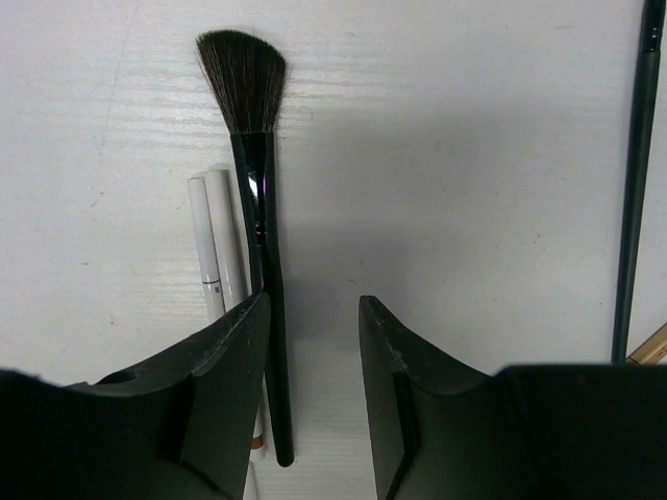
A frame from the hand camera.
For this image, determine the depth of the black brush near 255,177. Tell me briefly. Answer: Around 14.8 cm.
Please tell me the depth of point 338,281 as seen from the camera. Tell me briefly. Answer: Roughly 16.5 cm from the viewpoint.
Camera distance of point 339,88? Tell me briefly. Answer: About 14.6 cm.
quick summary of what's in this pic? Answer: Two black gripper fingers over a whitish surface with a black fan-shaped brush, slim white sticks beside it, and a long dark handle and a bit of wood at the right edge.
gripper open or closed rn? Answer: Open, jaws apart
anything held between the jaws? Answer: No, there's nothing gripped between the jaws.
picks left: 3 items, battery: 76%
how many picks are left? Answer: There are 3 items left to pick.
